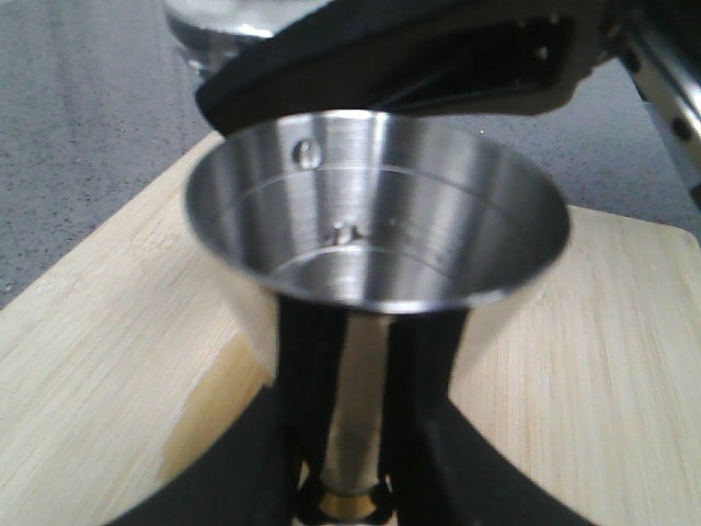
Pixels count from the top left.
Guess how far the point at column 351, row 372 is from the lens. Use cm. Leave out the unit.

6.1

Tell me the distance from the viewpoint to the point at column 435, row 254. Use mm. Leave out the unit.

93

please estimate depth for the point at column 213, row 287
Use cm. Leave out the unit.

21.9

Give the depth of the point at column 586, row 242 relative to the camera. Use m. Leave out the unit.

0.275

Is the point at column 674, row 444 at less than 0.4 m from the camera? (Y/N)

Y

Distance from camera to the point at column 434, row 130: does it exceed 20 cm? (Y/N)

N

